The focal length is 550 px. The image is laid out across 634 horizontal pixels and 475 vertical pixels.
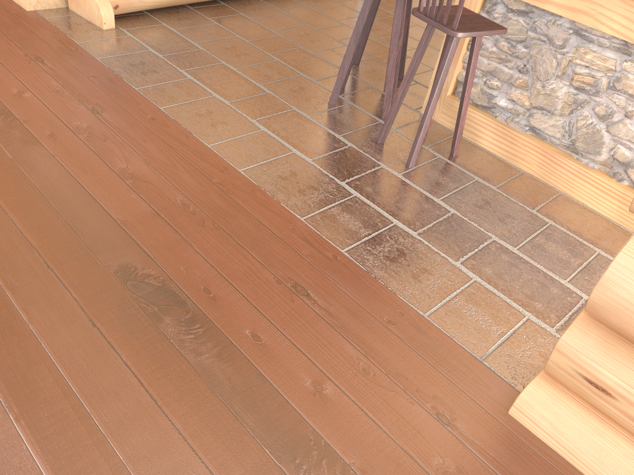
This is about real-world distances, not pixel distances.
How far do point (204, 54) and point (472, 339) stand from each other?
3.05m

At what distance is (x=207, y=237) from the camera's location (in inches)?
103

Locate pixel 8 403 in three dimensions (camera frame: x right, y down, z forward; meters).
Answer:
(-1.02, 0.55, 1.82)

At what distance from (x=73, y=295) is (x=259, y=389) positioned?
0.86 metres

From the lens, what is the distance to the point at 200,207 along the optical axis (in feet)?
9.13

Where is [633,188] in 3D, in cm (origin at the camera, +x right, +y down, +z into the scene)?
(187, -29, 325)

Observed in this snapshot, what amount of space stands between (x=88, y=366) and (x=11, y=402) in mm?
260

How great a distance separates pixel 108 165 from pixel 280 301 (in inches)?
50.8

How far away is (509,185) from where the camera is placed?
11.3 feet

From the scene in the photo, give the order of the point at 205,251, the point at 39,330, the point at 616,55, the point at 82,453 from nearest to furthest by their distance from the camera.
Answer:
the point at 82,453, the point at 39,330, the point at 205,251, the point at 616,55

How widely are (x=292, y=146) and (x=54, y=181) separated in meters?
1.36

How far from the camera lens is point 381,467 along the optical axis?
186 cm

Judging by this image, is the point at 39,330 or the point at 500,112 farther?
the point at 500,112

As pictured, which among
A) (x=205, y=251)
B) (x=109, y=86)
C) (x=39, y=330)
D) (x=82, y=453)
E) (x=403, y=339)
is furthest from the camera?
(x=109, y=86)

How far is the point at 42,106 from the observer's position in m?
3.28

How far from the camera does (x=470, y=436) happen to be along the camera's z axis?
2008 mm

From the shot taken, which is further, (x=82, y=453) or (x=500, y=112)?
(x=500, y=112)

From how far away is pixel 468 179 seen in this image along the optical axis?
3431mm

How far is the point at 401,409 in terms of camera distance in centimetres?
205

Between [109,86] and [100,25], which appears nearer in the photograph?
[109,86]

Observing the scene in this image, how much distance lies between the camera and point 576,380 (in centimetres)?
196

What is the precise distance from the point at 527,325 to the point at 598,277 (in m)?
0.66

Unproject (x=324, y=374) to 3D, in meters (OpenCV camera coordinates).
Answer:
(0.03, 0.53, 2.12)
